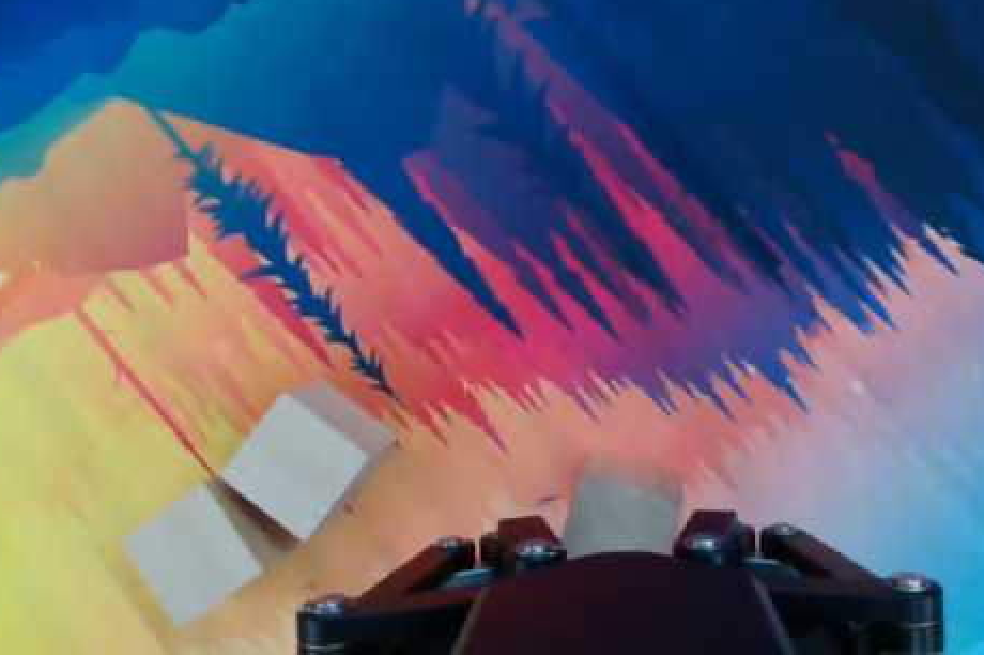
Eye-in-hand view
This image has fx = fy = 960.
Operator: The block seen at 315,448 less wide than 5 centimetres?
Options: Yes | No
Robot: Yes
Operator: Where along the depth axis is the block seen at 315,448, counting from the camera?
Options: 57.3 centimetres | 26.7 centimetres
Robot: 26.7 centimetres
